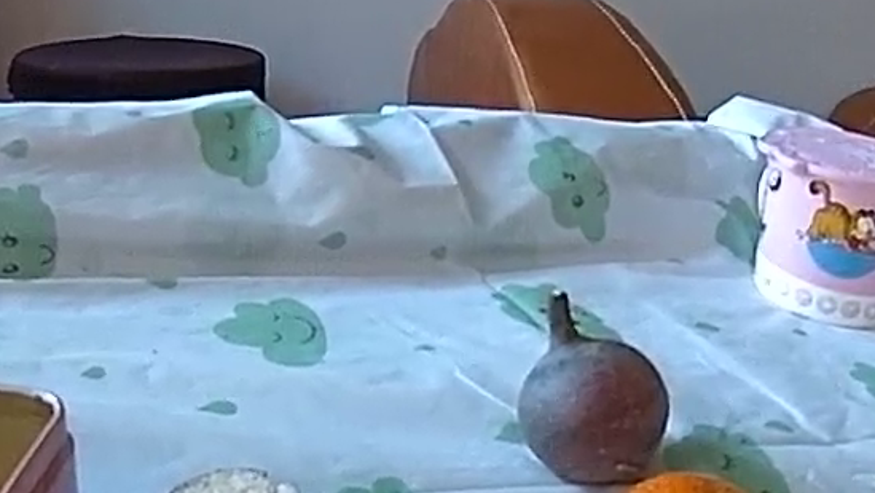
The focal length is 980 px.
Where along the depth axis is the cartoon mug, counting from the camera?

Depth: 43.6 cm.

With the gripper opened to 3 cm, will the brown pear-shaped fruit at (592, 404) fit between the fingers?

no

What's the distance from my viewpoint to the brown pear-shaped fruit at (592, 404)?

Close to 28.6 cm.

